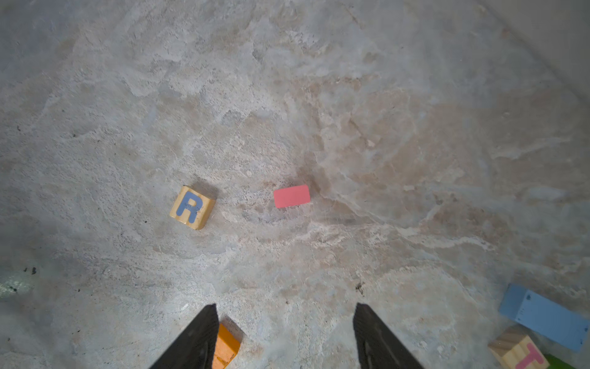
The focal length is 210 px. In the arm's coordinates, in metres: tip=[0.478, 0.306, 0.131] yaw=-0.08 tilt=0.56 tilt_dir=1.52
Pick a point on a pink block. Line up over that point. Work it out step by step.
Pink block: at (292, 196)
Spot straight below the gripper: (283, 265)
Gap right in the image ~ 0.007 m
Gap up in the image ~ 0.060 m
Image right, in the arm's axes = (cos(yaw), sin(yaw)) = (cos(-0.08), sin(-0.08)) = (0.997, -0.080)
Image up, in the arm's axes = (-sin(yaw), cos(yaw)) = (0.080, 0.997)
Move = gap right * image right + gap up * image up = 0.007 * (0.997, -0.080) + 0.060 * (0.080, 0.997) = (0.012, 0.059) m
Goal = tip + move = (0.478, 0.306) + (0.012, 0.059) = (0.490, 0.365) m
Distance to move = sqrt(0.012**2 + 0.059**2) = 0.060 m
Lined up before the move (within 0.02 m)? 0.060 >= 0.02, so no
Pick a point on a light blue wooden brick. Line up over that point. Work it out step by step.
Light blue wooden brick: at (525, 306)
Spot straight below the gripper: (283, 265)
Gap right in the image ~ 0.214 m
Gap up in the image ~ -0.029 m
Image right, in the arm's axes = (cos(yaw), sin(yaw)) = (cos(-0.08), sin(-0.08)) = (0.997, -0.080)
Image up, in the arm's axes = (-sin(yaw), cos(yaw)) = (0.080, 0.997)
Move = gap right * image right + gap up * image up = 0.214 * (0.997, -0.080) + (-0.029) * (0.080, 0.997) = (0.211, -0.046) m
Goal = tip + move = (0.478, 0.306) + (0.211, -0.046) = (0.689, 0.260) m
Distance to move = sqrt(0.211**2 + (-0.046)**2) = 0.216 m
Lined up before the move (within 0.02 m)? 0.216 >= 0.02, so no
